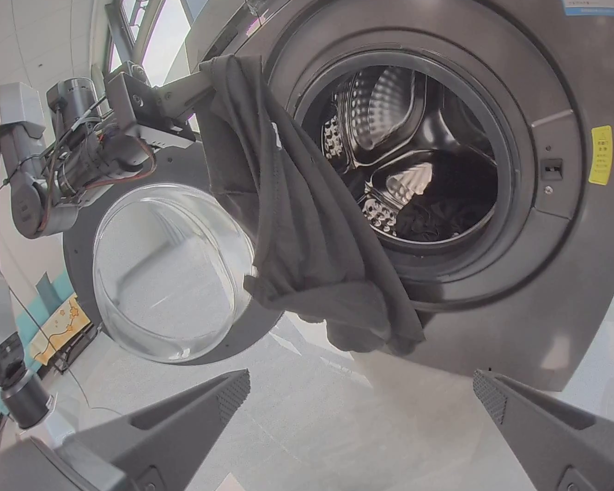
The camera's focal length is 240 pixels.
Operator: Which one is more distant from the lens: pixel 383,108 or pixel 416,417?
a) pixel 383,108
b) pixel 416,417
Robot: a
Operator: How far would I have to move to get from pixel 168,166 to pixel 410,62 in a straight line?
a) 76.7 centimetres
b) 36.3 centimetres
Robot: b
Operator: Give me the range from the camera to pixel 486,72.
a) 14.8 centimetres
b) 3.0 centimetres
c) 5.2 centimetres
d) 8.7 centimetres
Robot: a
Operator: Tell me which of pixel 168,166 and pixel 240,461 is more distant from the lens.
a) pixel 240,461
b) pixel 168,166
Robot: a
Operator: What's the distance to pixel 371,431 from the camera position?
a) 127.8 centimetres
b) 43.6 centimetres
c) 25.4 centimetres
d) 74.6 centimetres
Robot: b
